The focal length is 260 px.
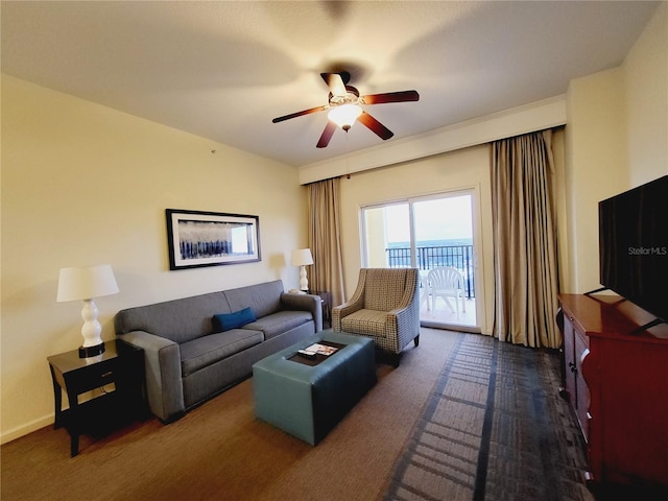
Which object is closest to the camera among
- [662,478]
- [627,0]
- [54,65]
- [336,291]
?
[662,478]

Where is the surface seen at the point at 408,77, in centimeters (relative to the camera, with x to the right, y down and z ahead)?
(65, -150, 229)

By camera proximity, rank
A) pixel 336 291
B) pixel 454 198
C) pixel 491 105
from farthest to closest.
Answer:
pixel 336 291 → pixel 454 198 → pixel 491 105

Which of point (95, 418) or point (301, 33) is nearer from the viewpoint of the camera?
point (301, 33)

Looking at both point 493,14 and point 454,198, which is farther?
point 454,198

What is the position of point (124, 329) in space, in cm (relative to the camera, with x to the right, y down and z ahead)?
(-190, 71, 239)

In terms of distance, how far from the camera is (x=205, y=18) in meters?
1.59

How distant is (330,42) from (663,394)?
2.65 m

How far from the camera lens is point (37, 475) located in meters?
1.62

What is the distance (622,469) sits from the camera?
126 cm

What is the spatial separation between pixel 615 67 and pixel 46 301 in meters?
5.10

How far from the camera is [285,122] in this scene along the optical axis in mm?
2971

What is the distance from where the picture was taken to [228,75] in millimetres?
2117

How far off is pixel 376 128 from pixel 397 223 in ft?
6.93

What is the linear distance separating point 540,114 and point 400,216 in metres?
2.00

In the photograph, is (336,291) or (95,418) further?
(336,291)

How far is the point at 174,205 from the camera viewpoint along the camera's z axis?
2980 mm

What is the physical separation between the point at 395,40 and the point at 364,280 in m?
2.48

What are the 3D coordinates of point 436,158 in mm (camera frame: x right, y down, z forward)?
(1422, -1277, 3646)

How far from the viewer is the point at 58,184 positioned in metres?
2.21

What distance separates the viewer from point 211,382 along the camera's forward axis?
2.34 metres

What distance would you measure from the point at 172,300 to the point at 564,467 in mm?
3413

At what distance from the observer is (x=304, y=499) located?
1361 mm
